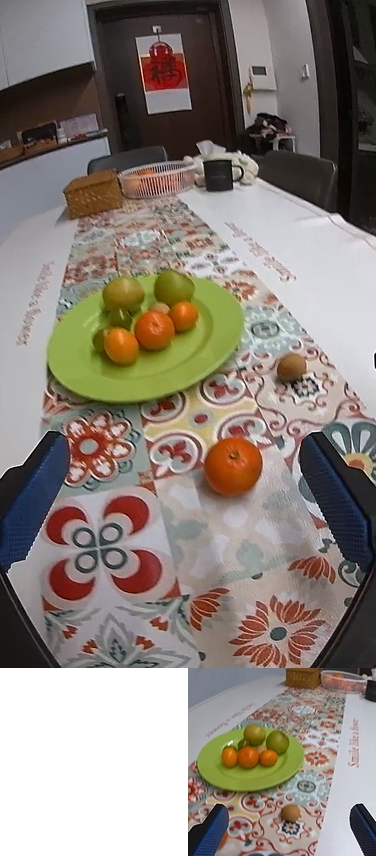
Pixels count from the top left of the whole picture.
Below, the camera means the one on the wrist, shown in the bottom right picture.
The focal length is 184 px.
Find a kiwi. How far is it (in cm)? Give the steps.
Pixel: (290, 812)
Edge pixels: (280, 813), (300, 813)
Size in pixels = 300 - 280 = 20 px
Physical size ~ 2.9 cm
Distance from the camera = focal length * physical size / size in pixels = 184 * 2.9 / 20 = 26.7 cm
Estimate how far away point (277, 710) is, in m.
0.623
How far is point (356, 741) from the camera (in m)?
0.464
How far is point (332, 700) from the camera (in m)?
0.749
